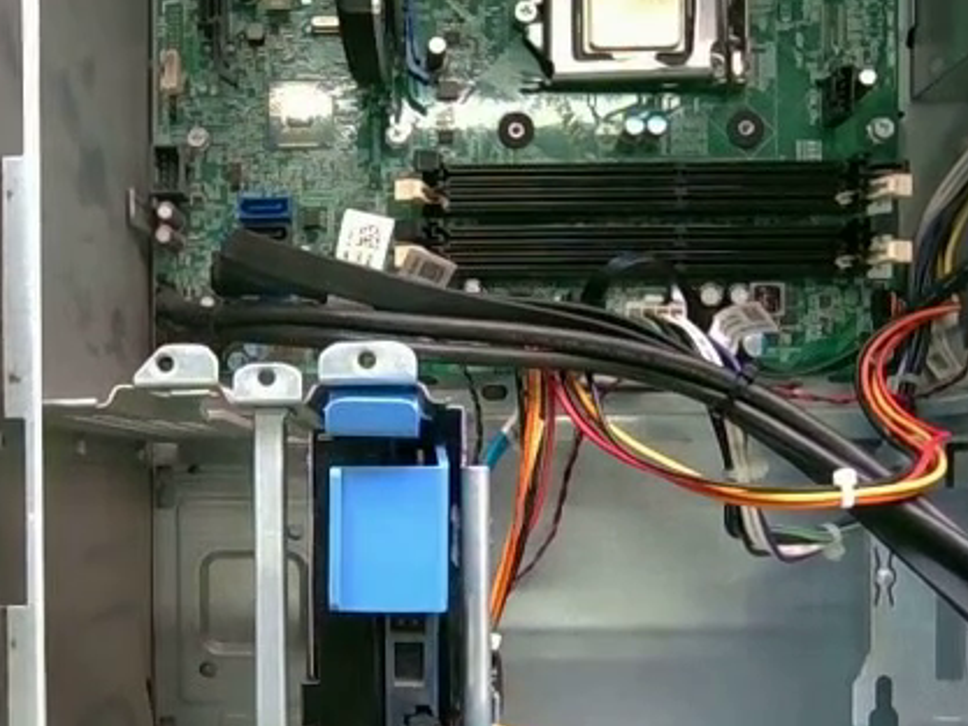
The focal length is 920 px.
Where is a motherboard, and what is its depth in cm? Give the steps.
Position in the image: (553, 103)
Endpoints: (156, 151), (899, 151)
Size in pixels = 899 − 156 = 743 px
Physical size ≈ 24.3 cm
Distance from the camera = focal length × physical size / size in pixels = 920 × 24.3 / 743 = 30.1 cm
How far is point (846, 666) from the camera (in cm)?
31.6
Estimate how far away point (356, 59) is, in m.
0.264
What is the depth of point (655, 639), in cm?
31.8
